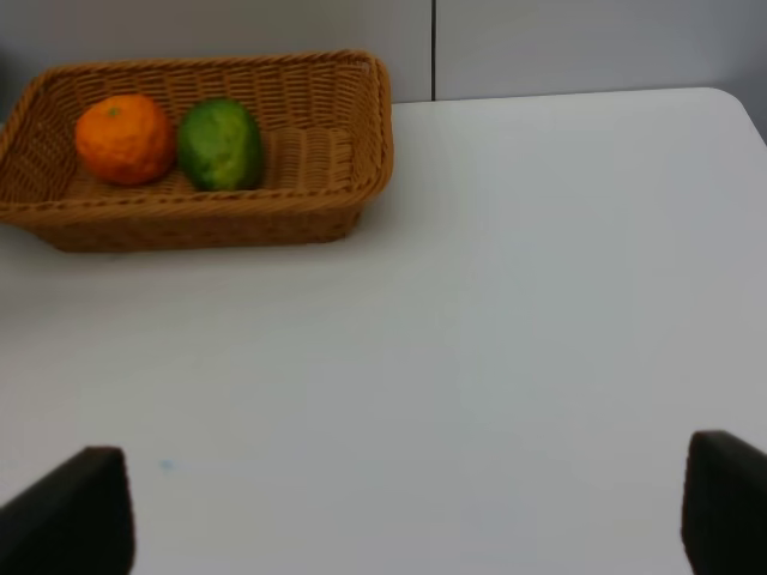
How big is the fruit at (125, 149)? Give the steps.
True size ≈ 6.7 cm
Edges: (125, 95), (125, 183)
Size in the image = 183 - 95 = 88 px
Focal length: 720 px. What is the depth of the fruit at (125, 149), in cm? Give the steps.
Distance from the camera = focal length · true size / size in the image = 720 · 6.7 / 88 = 54.8 cm
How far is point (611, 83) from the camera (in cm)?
64.1
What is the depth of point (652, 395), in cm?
42.3
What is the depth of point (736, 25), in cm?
60.0
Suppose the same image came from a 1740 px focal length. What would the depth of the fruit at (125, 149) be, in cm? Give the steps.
Distance from the camera = focal length · true size / size in the image = 1740 · 6.7 / 88 = 132.5 cm
